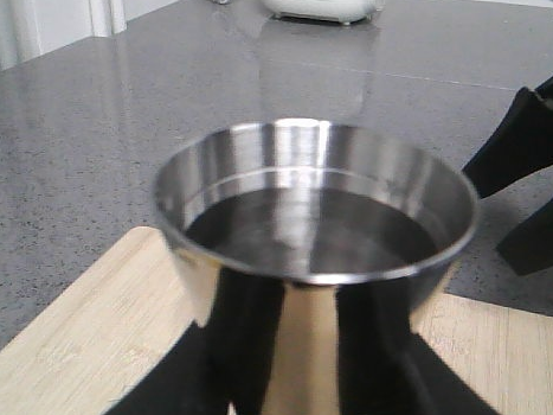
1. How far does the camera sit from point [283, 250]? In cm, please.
10.3
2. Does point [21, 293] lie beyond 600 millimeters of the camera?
no
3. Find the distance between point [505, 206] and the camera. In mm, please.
462
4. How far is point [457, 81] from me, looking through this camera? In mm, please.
734
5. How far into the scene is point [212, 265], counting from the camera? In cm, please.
6.7
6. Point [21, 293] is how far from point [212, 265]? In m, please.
0.323
